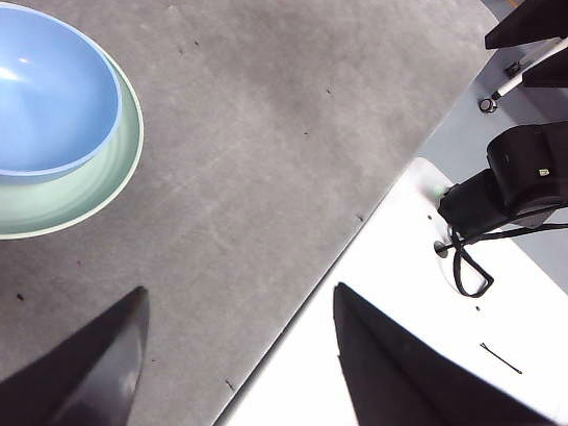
What is the lateral distance, with direction, from the gripper tips to the plate located at (59,201)?
(1) 132 mm left
(2) 132 mm right
Answer: 1
What is the lateral distance, with direction, from the gripper tips to the bowl located at (5,92)?
(1) 178 mm left
(2) 178 mm right
Answer: 1
How far ahead of the fingertips is the bowl located at (5,92), measured along the gripper's pointing direction?
(1) 154 mm
(2) 252 mm
Answer: 2
Along the approach direction, how far is the plate located at (59,201) past the fingertips?
(1) 101 mm
(2) 207 mm
Answer: 2
The bowl located at (5,92) relative to the end effector axis, up/down, as seen from the wrist camera? Give it in mm.
Answer: 12 mm up
